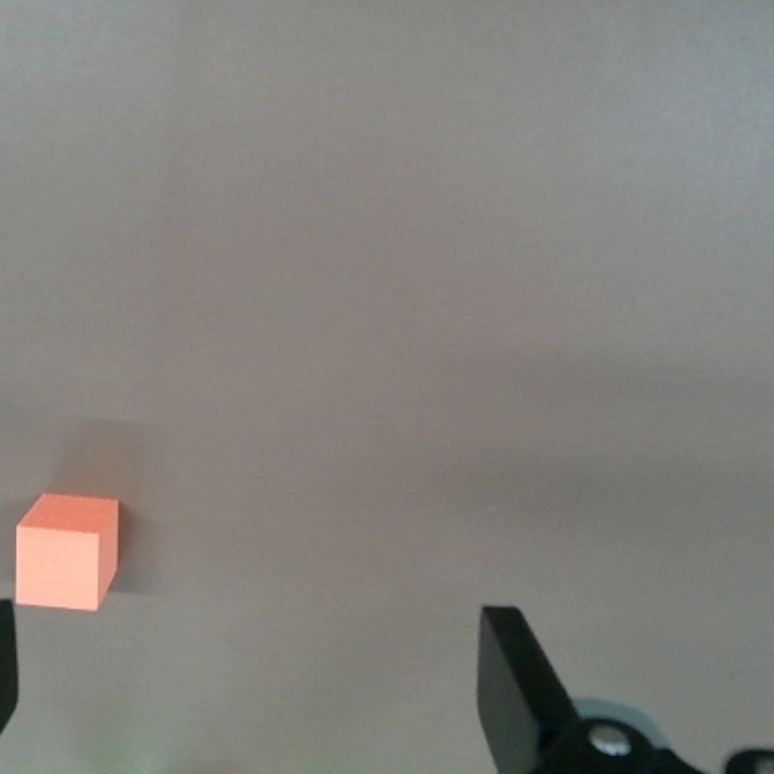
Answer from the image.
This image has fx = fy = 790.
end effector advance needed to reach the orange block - 38.8 centimeters.
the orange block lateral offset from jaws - Left 15.6 centimeters.
